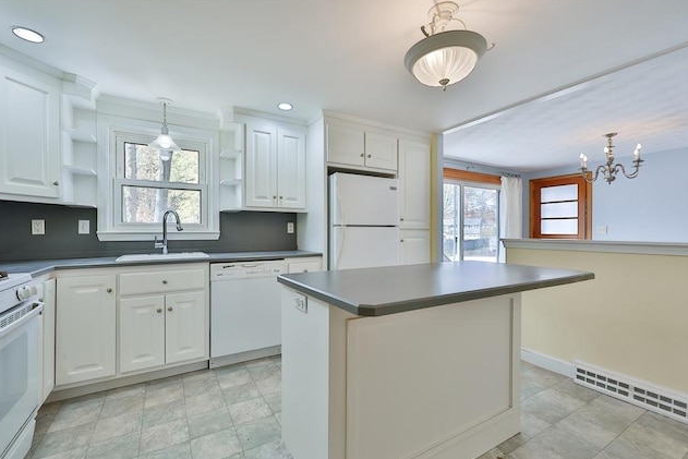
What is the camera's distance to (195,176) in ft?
9.78

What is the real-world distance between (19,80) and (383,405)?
2822 millimetres

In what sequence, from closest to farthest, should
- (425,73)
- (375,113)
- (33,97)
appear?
(425,73), (33,97), (375,113)

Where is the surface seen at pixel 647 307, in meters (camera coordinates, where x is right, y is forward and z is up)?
(2.10, 2.14, -0.54)

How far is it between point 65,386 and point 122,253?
1.05 meters

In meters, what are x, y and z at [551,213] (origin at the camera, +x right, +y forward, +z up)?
(3.89, 5.79, 0.31)

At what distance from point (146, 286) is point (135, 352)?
48cm

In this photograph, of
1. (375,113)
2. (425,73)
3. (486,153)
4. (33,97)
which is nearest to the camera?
(425,73)

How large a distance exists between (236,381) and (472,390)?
1.70m

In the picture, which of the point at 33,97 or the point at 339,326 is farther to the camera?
the point at 33,97

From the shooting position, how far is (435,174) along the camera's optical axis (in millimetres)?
3529

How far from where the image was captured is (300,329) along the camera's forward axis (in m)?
1.38

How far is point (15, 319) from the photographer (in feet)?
4.61

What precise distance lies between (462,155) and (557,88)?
2.40 meters

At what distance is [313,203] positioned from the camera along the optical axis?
120 inches

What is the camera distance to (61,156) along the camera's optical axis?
2.17 meters

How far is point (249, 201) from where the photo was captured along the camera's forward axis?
2.86m

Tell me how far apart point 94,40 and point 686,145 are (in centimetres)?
647

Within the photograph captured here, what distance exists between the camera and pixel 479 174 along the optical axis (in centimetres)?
537

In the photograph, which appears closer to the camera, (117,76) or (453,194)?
(117,76)

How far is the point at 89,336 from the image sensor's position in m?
2.09

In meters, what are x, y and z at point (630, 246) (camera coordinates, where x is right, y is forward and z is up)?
(2.05, 2.21, -0.12)

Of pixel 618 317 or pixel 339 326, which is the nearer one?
pixel 339 326
